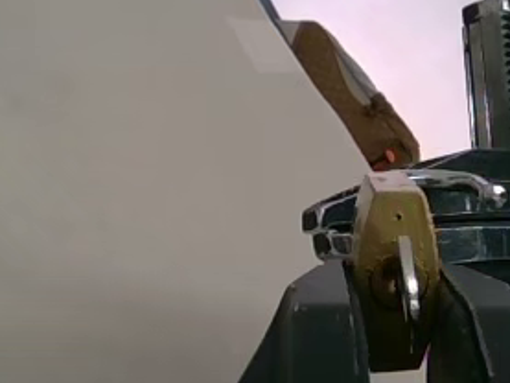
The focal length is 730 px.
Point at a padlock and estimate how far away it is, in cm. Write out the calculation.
Pixel: (389, 255)
Edges: (355, 277), (440, 264)
Span in the image = √((440 - 355)² + (277 - 264)²) = 86 px
Physical span ≈ 1.1 cm
Distance from the camera = focal length · physical span / span in the image = 730 · 1.1 / 86 = 9.3 cm
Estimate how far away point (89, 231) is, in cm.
32.0
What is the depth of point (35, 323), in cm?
26.8
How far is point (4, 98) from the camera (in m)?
0.322
